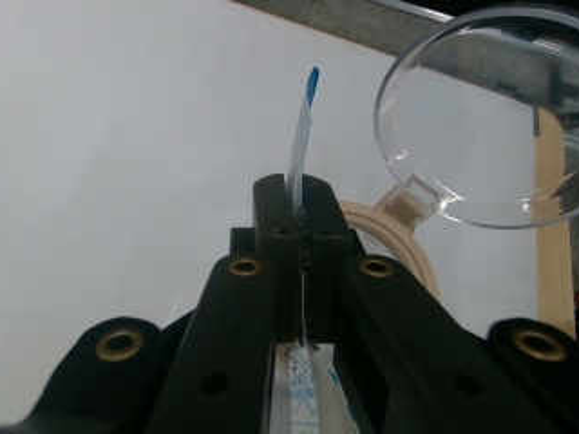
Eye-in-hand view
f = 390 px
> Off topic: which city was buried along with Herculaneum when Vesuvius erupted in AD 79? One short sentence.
Pompeii was buried along with Herculaneum.
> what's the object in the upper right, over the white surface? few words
clear round lid
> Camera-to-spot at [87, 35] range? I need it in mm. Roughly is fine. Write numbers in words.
three hundred millimetres
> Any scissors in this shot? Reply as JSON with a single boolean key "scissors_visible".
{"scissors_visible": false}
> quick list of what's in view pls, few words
black gripper, white-and-blue packet, beige-rimmed container, clear round lid, white surface, wood strip
